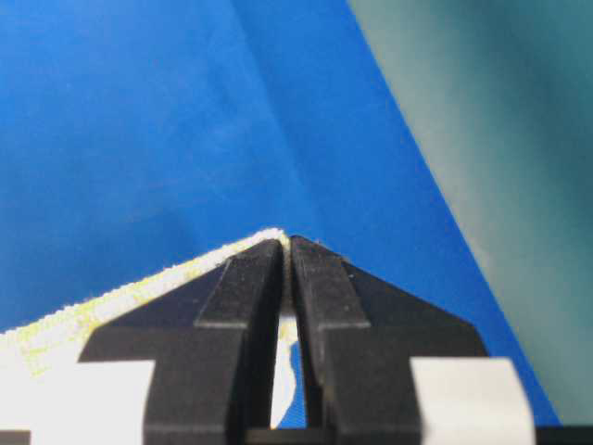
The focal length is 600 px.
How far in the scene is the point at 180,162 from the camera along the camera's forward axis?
330 millimetres

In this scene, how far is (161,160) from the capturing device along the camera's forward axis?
0.33 m

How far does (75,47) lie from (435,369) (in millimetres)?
331

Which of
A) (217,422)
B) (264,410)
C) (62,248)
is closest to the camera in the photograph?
(217,422)

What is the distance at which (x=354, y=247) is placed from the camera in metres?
0.32

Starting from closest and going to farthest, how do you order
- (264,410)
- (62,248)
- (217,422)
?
(217,422) < (264,410) < (62,248)

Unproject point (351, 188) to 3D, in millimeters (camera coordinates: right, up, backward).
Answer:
(33, 24, -337)

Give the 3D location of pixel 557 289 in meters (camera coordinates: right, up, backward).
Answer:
(0.142, -0.031, -0.324)

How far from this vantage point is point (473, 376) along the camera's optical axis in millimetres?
79

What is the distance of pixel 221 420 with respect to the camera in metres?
0.08

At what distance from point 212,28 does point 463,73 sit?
0.507 ft

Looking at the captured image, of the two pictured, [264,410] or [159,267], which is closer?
[264,410]

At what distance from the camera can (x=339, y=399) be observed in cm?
8.0

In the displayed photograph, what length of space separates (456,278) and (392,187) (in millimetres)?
61

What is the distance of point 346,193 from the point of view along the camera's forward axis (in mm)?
336

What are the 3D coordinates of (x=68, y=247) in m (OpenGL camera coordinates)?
(-0.113, -0.008, -0.304)

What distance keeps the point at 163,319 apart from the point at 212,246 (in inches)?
8.91

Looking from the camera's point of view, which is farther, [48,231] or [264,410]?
[48,231]

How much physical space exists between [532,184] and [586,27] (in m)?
0.12

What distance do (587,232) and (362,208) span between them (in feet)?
0.42

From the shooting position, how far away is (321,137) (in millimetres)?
348

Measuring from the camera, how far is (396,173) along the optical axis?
344mm

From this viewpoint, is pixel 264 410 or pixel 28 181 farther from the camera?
pixel 28 181
